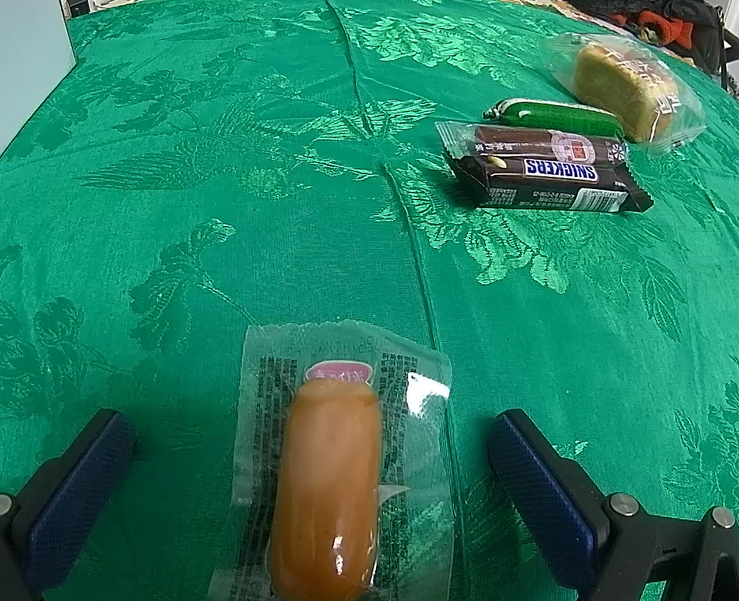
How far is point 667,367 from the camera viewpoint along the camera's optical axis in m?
0.136

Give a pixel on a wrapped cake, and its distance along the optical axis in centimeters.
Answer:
(627, 92), 21.9 centimeters

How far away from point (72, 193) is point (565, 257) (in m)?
0.219

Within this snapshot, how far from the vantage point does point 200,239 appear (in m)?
0.146

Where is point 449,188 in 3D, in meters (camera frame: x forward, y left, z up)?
(0.176, -0.035, 0.048)

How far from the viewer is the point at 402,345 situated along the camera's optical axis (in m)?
0.129

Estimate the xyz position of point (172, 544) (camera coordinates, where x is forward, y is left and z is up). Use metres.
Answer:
(0.087, 0.049, -0.064)

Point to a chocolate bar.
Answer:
(552, 177)

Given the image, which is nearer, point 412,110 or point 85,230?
point 85,230

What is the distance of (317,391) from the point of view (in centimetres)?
10.0

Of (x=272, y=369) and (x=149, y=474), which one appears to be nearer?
(x=149, y=474)

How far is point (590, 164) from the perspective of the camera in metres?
0.190

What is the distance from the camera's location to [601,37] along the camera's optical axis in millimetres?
235

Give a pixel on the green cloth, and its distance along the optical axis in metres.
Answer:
(235, 179), 0.167 metres

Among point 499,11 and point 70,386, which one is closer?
point 70,386

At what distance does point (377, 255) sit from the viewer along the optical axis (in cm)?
15.0

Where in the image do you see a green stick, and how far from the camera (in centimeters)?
(555, 116), 19.6 centimeters

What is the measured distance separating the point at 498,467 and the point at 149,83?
0.278 meters

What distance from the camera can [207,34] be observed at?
0.270 meters

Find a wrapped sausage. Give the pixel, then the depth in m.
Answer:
[328,497], 0.082 m

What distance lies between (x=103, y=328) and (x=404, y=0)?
0.419 meters

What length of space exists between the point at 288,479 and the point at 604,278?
0.145m
